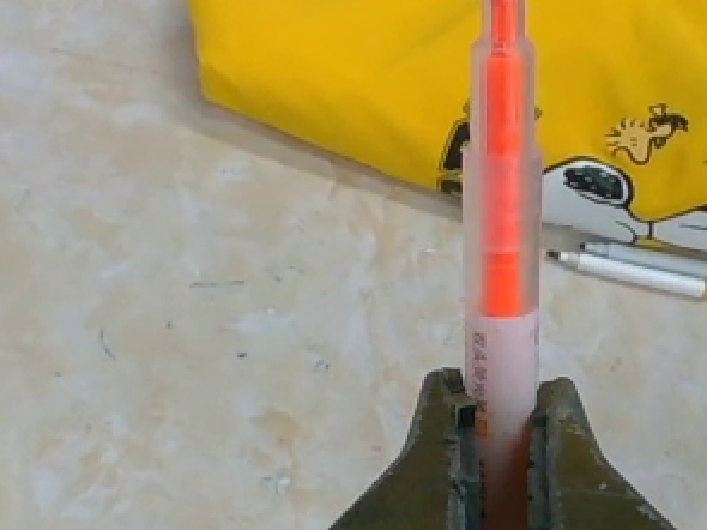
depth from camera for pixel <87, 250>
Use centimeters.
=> 45.6
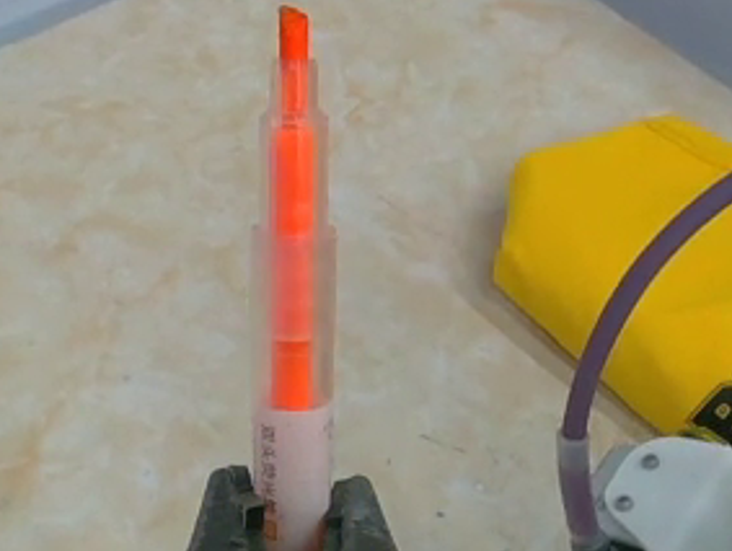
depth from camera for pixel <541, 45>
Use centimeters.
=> 71.9
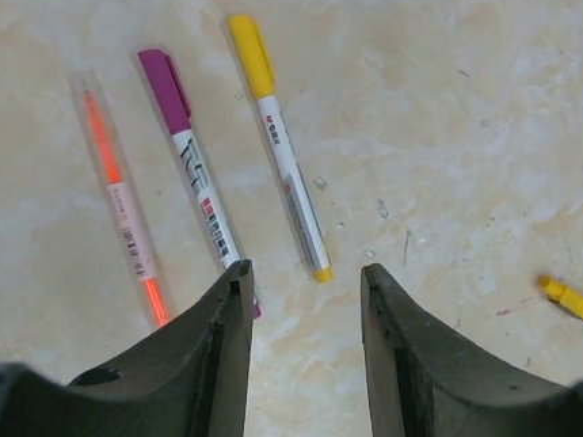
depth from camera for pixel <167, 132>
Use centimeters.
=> 26.4
